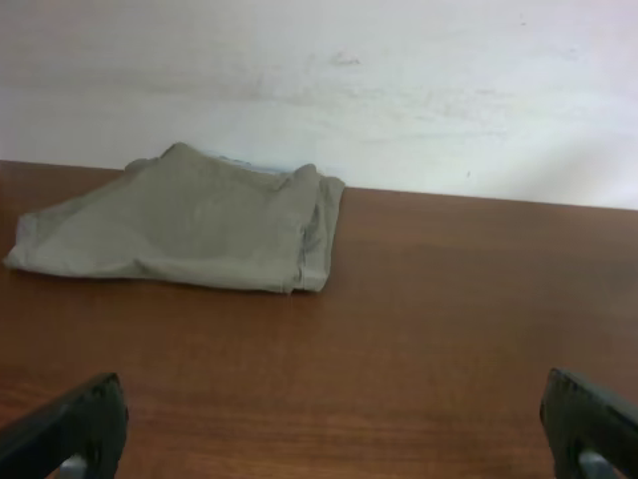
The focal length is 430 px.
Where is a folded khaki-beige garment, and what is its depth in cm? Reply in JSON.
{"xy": [189, 218], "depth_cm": 47.5}
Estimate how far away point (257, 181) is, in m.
0.576
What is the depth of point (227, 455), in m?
0.268
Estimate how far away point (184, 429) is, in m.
0.283
